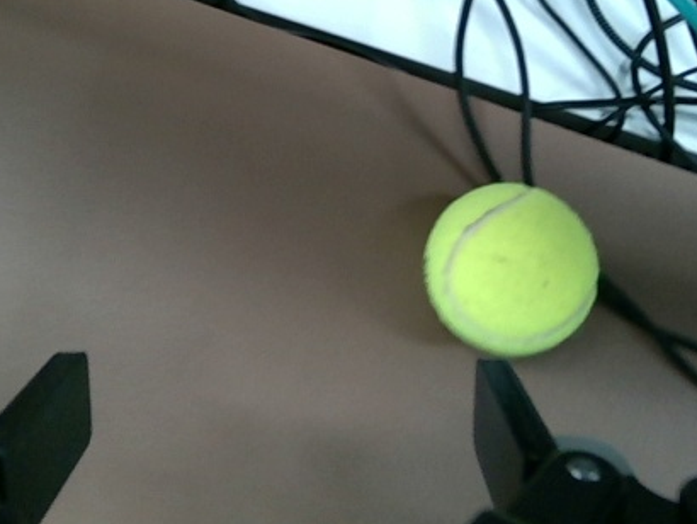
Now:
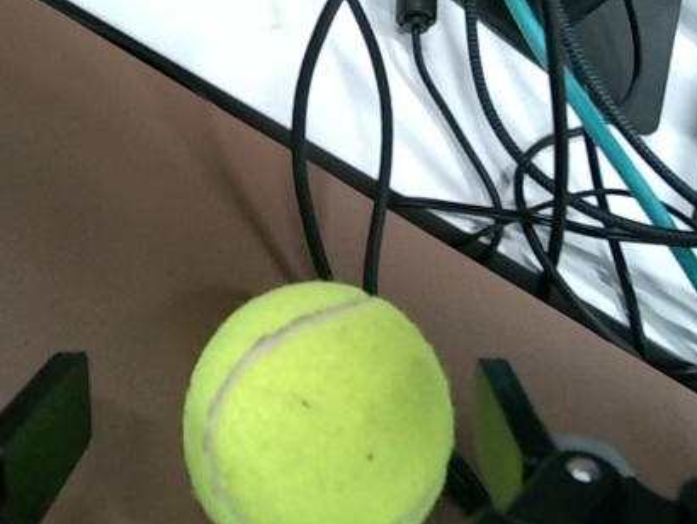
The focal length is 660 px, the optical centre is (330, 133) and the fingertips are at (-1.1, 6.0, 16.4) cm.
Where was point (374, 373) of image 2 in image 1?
[541, 236]
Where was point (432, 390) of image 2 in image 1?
[580, 241]
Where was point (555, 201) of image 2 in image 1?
[663, 84]
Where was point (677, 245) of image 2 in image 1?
out of view
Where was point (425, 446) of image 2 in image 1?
[580, 273]
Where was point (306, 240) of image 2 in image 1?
[478, 152]
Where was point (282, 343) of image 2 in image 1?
[481, 227]
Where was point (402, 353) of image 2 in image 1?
[557, 221]
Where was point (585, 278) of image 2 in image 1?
out of view
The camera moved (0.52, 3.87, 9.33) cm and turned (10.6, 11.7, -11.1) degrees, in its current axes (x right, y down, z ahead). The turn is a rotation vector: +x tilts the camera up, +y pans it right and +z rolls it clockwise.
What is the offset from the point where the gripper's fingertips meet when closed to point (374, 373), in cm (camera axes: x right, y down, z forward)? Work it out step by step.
Same point in image 1: (541, 236)
Lens distortion: small
Without the rotation = (541, 236) rotated by (-10.6, -11.7, 11.1) degrees = (372, 386)
Disparity in y = 386 - 373 = 13 px
Pixels from centre = 386 - 133 = 253 px
Depth = (focal length * move down - pixels from centre * move ahead) / disparity = (660 * 3.87 - 253 * 9.33) / 13 = (2554.2 - 2360.49) / 13 = 193.71 / 13 = 14.9 cm
Right of the camera = (x - centre x) * depth / focal length = (374 - 330) * 14.9 / 660 = 1.0 cm
Down from the camera = (y - centre y) * depth / focal length = (373 - 133) * 14.9 / 660 = 5.4 cm
From the fingertips = (right, down, depth) - fingertips = (1.0, 5.4, 14.9) - (-1.1, 6.0, 16.4) = (2.1, -0.6, -1.5) cm
Between the fingers? maybe
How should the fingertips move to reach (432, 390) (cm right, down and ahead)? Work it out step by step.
Same point in image 1: (580, 241)
Lens distortion: small
Without the rotation = (580, 241) rotated by (-10.6, -11.7, 11.1) degrees = (408, 397)
Disparity in x = 408 - 432 = -24 px
Pixels from centre = 408 - 330 = 78 px
Depth = (focal length * move right - pixels from centre * move ahead) / disparity = (660 * 0.52 - 78 * 9.33) / (-24) = (343.2 - 727.74) / (-24) = -384.54 / (-24) = 16.0 cm
Right of the camera = (x - centre x) * depth / focal length = (432 - 330) * 16.0 / 660 = 2.5 cm
Down from the camera = (y - centre y) * depth / focal length = (390 - 133) * 16.0 / 660 = 6.2 cm
From the fingertips = (right, down, depth) - fingertips = (2.5, 6.2, 16.0) - (-1.1, 6.0, 16.4) = (3.6, 0.2, -0.4) cm
Between the fingers? maybe
